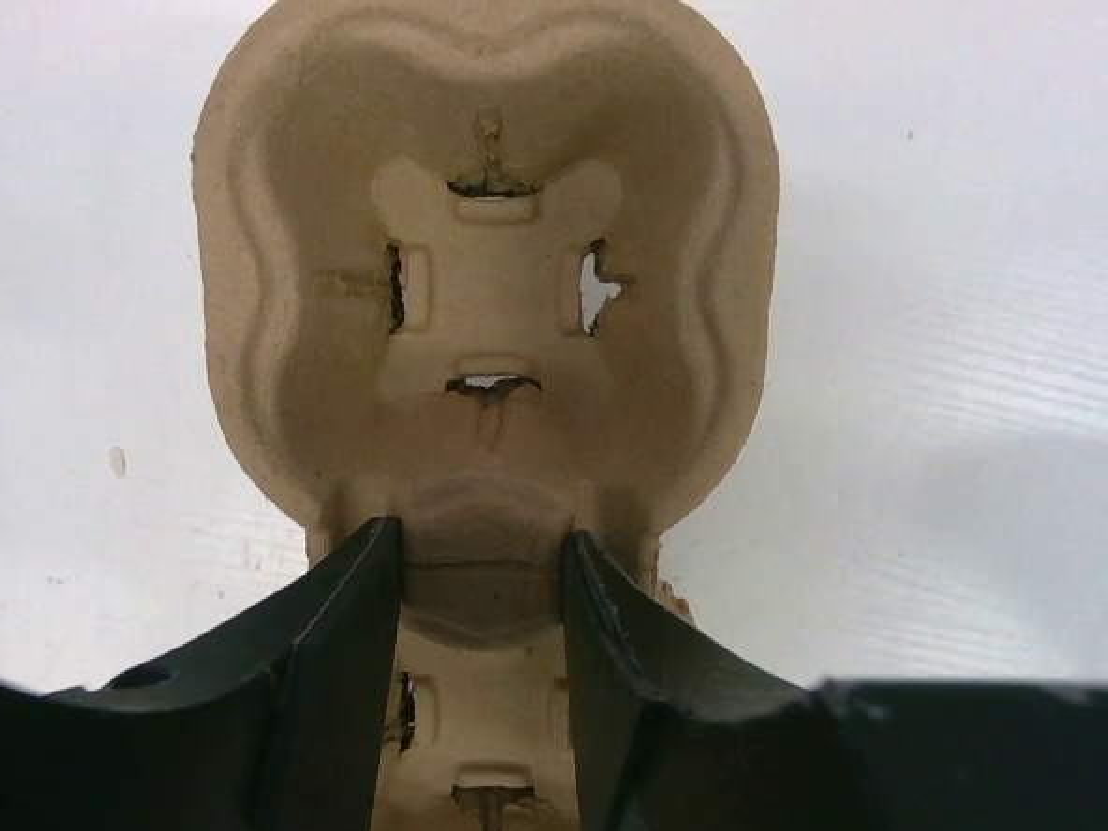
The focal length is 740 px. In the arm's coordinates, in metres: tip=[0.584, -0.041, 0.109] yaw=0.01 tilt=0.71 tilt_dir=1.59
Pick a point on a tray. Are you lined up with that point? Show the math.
Tray: pixel (491, 281)
Going straight down, the gripper lands at: (481, 539)
Gap right in the image ~ 0.001 m
Gap up in the image ~ 0.054 m
Image right, in the arm's axes = (cos(yaw), sin(yaw)) = (cos(0.01), sin(0.01)) = (1.000, 0.010)
Image up, in the arm's axes = (-sin(yaw), cos(yaw)) = (-0.010, 1.000)
Move = gap right * image right + gap up * image up = 0.001 * (1.000, 0.010) + 0.054 * (-0.010, 1.000) = (0.000, 0.054) m
New position = tip + move = (0.584, -0.041) + (0.000, 0.054) = (0.584, 0.013) m
Distance to move = sqrt(0.000**2 + 0.054**2) = 0.054 m
Lined up (within 0.02 m)? 0.054 >= 0.02, so no
